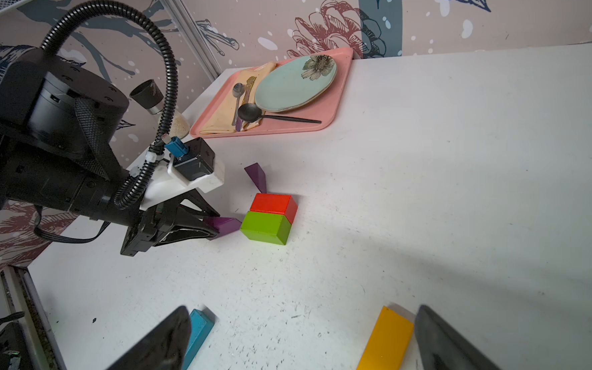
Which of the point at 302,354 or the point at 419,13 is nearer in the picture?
the point at 302,354

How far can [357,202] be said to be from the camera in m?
0.30

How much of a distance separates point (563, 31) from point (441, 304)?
1.519ft

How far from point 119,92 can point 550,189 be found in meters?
0.46

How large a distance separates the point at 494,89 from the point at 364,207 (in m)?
0.27

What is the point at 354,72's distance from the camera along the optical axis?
1.611ft

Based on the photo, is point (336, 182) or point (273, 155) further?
point (273, 155)

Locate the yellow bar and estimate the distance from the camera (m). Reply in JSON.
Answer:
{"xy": [382, 348], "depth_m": 0.194}

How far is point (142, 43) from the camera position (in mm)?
658

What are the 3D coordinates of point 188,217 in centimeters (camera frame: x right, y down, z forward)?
(-13.5, 3.8, 28.7)

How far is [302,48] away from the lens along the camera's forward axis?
607mm

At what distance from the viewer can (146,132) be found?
70.9 centimetres

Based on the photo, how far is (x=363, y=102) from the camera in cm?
42.4

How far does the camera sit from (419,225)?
0.26 meters

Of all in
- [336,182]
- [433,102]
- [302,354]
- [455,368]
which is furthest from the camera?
[433,102]

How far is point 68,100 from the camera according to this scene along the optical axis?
18.4 centimetres

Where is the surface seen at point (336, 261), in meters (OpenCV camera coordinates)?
(0.049, 0.086, 0.269)

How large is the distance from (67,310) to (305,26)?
2.342ft
